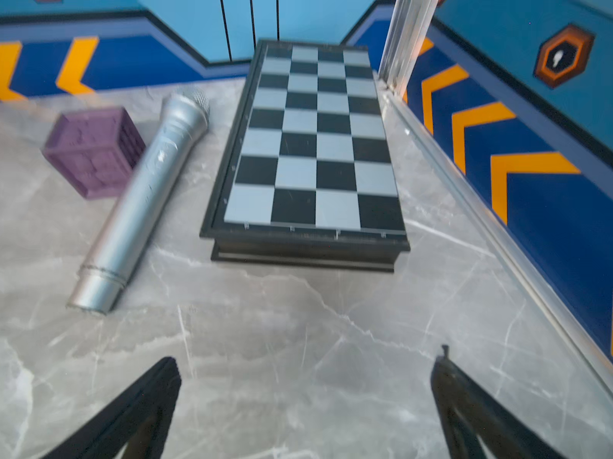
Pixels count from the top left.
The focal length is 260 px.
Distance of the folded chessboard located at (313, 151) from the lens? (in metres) 0.241 meters
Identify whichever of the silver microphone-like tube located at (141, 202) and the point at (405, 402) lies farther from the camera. The silver microphone-like tube located at (141, 202)
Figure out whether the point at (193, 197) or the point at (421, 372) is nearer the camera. The point at (421, 372)
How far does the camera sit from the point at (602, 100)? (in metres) 0.213 meters
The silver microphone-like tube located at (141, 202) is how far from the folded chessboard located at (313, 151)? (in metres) 0.153 meters
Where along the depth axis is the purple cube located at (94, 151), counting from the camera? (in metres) 0.216 meters
